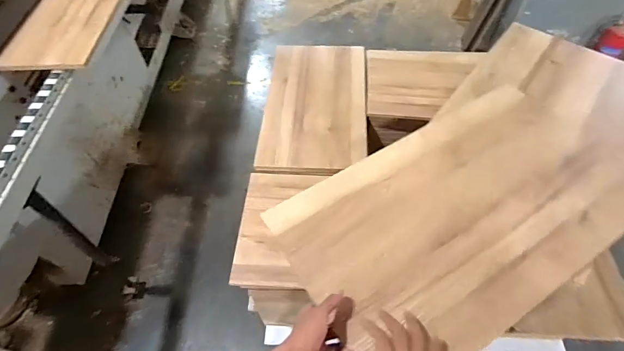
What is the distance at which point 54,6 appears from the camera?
1228mm

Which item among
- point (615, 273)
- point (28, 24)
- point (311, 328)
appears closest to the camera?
point (311, 328)

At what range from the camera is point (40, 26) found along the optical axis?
1.170 meters

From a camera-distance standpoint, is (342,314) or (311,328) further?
(342,314)

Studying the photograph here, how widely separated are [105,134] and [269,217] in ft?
4.131

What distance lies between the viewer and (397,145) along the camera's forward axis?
800mm

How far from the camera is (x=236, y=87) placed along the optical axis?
2411 mm

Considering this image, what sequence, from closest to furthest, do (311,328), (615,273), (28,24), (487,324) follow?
(311,328) → (487,324) → (615,273) → (28,24)

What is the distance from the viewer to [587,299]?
95.2 cm

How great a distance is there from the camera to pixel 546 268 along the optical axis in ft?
2.101

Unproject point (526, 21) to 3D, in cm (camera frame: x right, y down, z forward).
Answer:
(133.5, -95.8, 230.4)

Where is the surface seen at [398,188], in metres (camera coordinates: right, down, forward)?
(0.171, 0.026, 0.727)

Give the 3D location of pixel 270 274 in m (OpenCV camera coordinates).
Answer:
(-0.124, 0.293, 1.097)

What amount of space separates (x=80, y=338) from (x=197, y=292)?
1.520 feet

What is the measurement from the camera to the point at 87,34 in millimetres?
1144

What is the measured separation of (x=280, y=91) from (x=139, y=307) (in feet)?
3.535

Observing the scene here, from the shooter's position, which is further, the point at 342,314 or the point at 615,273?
the point at 615,273

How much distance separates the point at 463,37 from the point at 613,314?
206.2 cm

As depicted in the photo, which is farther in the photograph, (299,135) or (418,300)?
(299,135)

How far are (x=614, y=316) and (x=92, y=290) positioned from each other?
1.796 metres

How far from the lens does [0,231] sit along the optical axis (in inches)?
33.19

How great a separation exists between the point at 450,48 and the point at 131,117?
2.096 meters

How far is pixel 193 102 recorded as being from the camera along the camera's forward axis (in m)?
2.296
